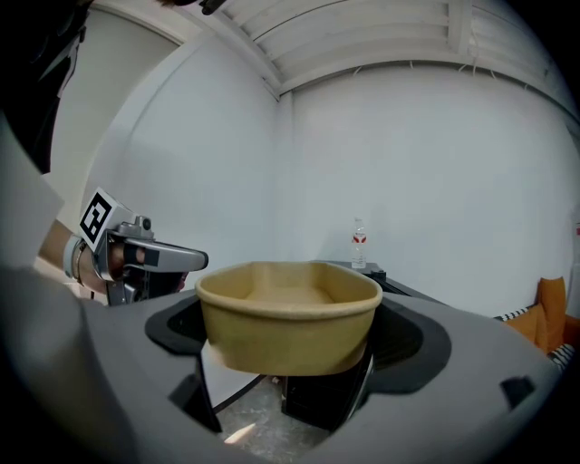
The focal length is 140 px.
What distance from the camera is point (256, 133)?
887mm

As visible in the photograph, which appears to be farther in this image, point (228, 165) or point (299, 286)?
point (228, 165)

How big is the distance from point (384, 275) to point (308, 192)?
0.729 m

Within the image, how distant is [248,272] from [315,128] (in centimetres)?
122.6

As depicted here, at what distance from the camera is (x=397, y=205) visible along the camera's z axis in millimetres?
665

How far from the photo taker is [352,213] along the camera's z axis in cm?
79.5

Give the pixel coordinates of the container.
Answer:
[290,313]

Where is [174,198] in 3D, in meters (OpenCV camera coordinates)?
(-0.480, -0.127, 0.458)

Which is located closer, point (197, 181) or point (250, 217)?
point (197, 181)

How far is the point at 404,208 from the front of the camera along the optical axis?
2.109ft

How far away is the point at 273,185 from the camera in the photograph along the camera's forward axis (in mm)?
1042

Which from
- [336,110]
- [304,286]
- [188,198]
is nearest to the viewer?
[304,286]

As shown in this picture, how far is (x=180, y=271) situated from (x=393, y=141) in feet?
3.761

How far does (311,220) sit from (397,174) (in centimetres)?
62.3

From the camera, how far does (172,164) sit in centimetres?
43.9

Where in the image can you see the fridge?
[326, 391]

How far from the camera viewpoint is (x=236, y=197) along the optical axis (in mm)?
741

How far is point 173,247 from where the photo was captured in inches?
4.98

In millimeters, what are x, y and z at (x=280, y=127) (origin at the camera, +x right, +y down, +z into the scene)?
(-95, -928, 1081)
